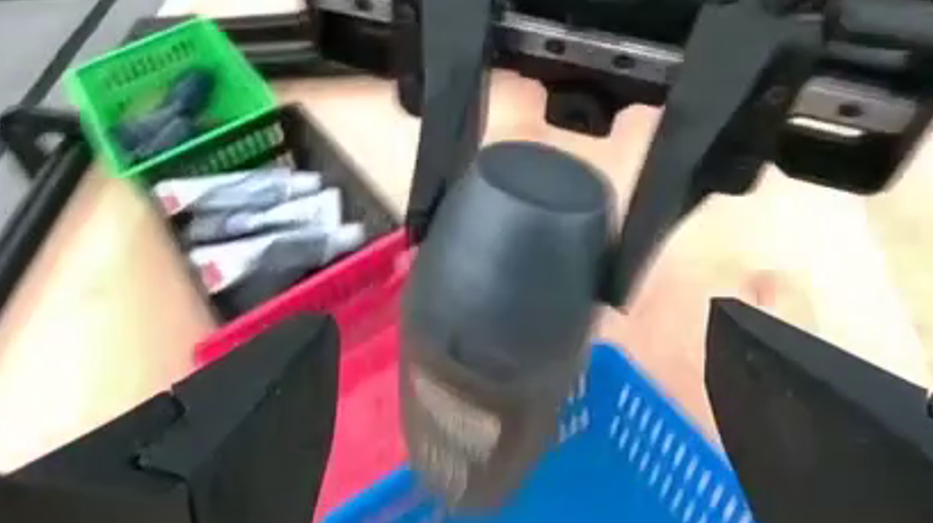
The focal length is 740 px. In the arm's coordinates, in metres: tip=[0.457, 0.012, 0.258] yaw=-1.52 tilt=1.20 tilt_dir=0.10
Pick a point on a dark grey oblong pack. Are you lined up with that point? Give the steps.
Dark grey oblong pack: at (501, 314)
Spot straight below the gripper: below the image
Offset right in the image ≈ -0.004 m
Offset up in the image ≈ 0.021 m
Image right, in the arm's axes = (cos(yaw), sin(yaw)) = (cos(-1.52), sin(-1.52)) = (0.051, -0.999)
Image up, in the arm's axes = (-sin(yaw), cos(yaw)) = (0.999, 0.051)
Move = offset right × image right + offset up × image up = -0.004 × (0.051, -0.999) + 0.021 × (0.999, 0.051) = (0.021, 0.005) m
Target = tip + move = (0.457, 0.012) + (0.021, 0.005) = (0.478, 0.017) m
Distance to move = √(0.021² + 0.005²) = 0.022 m
Lined up (within 0.02 m)? 0.022 ≥ 0.02, so no
